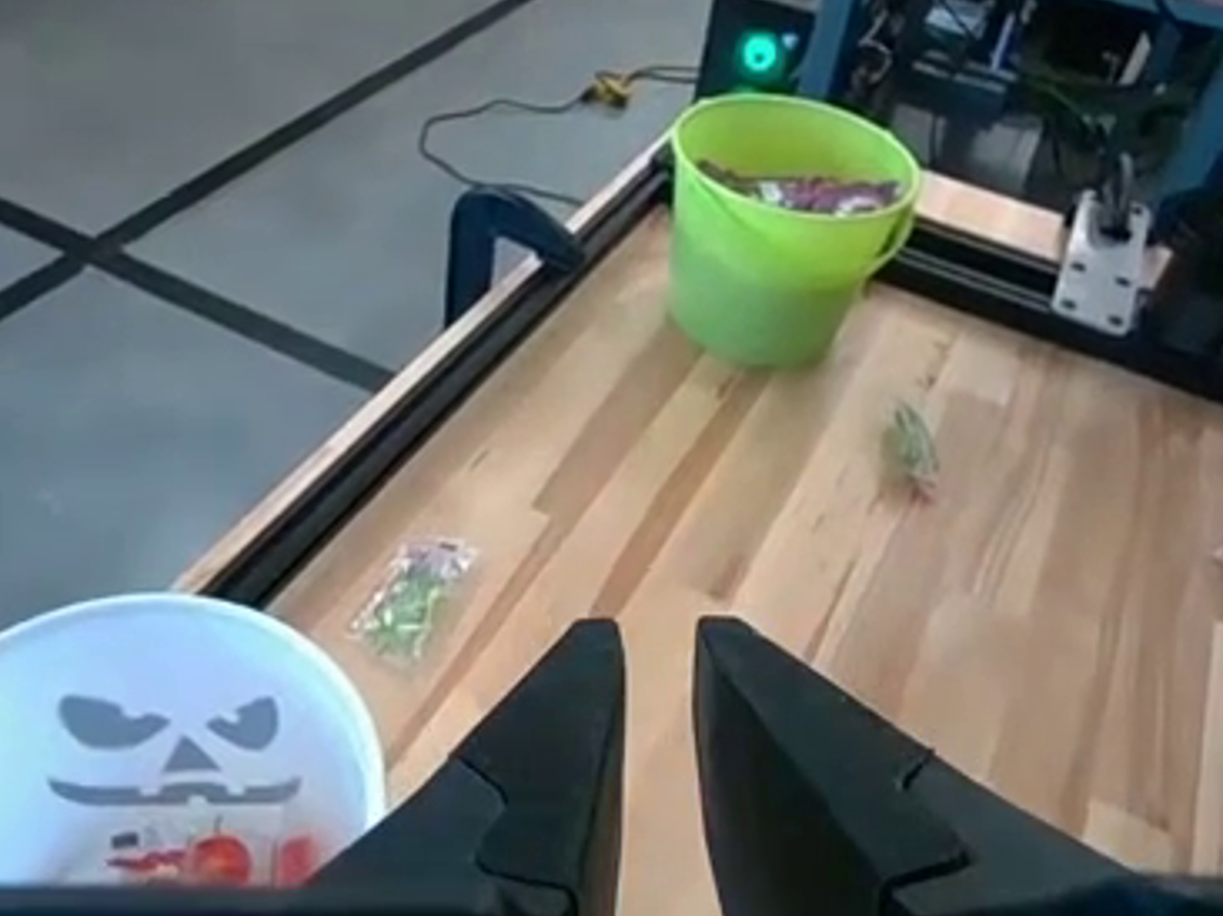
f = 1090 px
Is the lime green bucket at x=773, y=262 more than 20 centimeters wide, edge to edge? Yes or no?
No.

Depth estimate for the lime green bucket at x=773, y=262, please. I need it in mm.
It's about 608 millimeters away.

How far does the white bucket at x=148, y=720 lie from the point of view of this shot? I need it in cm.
That's 38.2 centimeters.

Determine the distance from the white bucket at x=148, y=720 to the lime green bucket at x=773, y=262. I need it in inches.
Somewhere around 15.9 inches.

